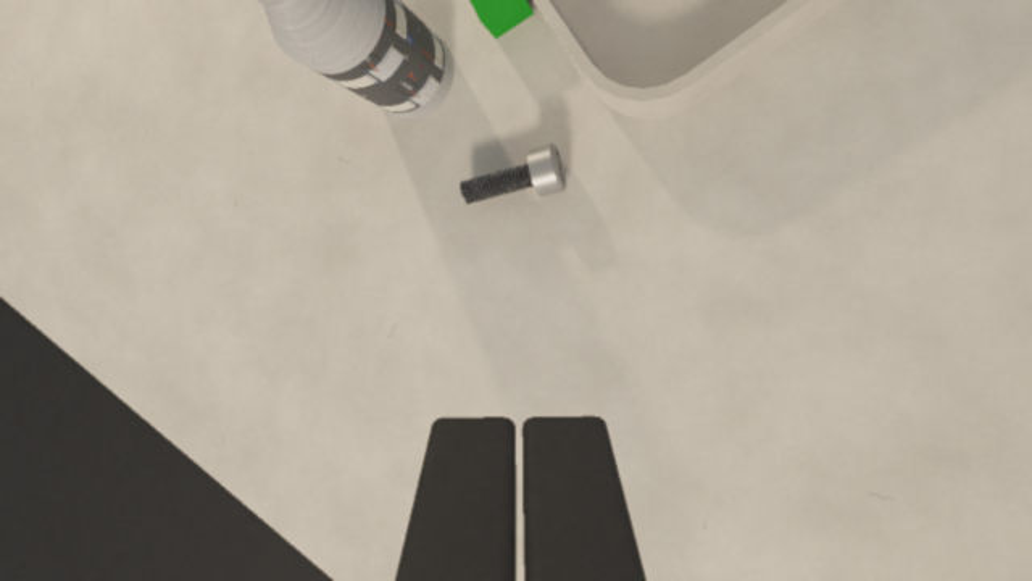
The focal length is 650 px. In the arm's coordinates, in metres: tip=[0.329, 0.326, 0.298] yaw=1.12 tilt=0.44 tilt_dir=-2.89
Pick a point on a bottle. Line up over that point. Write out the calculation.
Bottle: at (366, 50)
Where the gripper would land: (663, 339)
Offset right in the image ~ -0.144 m
Offset up in the image ~ 0.158 m
Image right, in the arm's axes = (cos(yaw), sin(yaw)) = (cos(1.12), sin(1.12)) = (0.436, 0.900)
Image up, in the arm's axes = (-sin(yaw), cos(yaw)) = (-0.900, 0.436)
Move = offset right * image right + offset up * image up = -0.144 * (0.436, 0.900) + 0.158 * (-0.900, 0.436) = (-0.205, -0.061) m
Target = tip + move = (0.329, 0.326) + (-0.205, -0.061) = (0.124, 0.265) m
Distance to move = sqrt((-0.205)**2 + (-0.061)**2) = 0.214 m
Lined up before moving (within 0.02 m)? 0.214 >= 0.02, so no
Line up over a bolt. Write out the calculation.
Bolt: at (510, 181)
Where the gripper would land: (663, 339)
Offset right in the image ~ -0.090 m
Offset up in the image ~ 0.098 m
Image right, in the arm's axes = (cos(yaw), sin(yaw)) = (cos(1.12), sin(1.12)) = (0.436, 0.900)
Image up, in the arm's axes = (-sin(yaw), cos(yaw)) = (-0.900, 0.436)
Move = offset right * image right + offset up * image up = -0.090 * (0.436, 0.900) + 0.098 * (-0.900, 0.436) = (-0.127, -0.038) m
Target = tip + move = (0.329, 0.326) + (-0.127, -0.038) = (0.202, 0.288) m
Distance to move = sqrt((-0.127)**2 + (-0.038)**2) = 0.133 m
Lined up before moving (within 0.02 m)? 0.133 >= 0.02, so no
